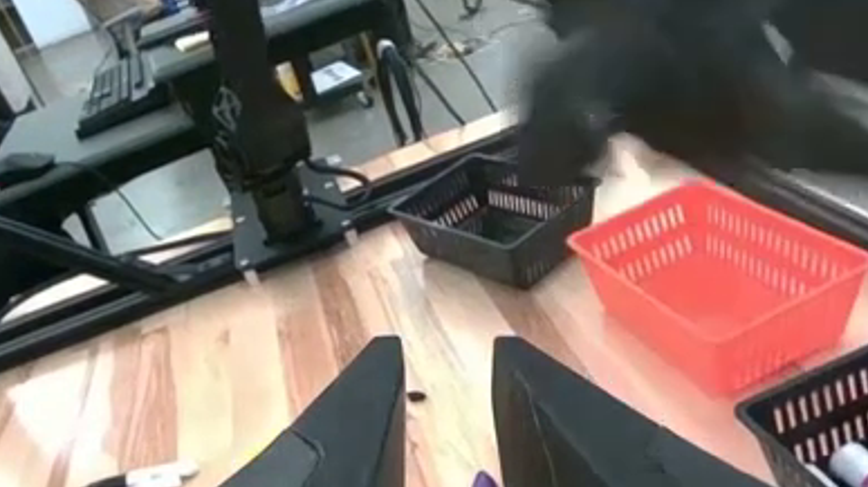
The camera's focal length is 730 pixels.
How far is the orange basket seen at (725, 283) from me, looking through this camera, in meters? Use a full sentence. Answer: Looking through the camera, the orange basket seen at (725, 283) is about 0.505 m away.
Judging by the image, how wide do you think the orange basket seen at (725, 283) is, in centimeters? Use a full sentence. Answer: From the image, the width of the orange basket seen at (725, 283) is estimated at 16.7 cm.
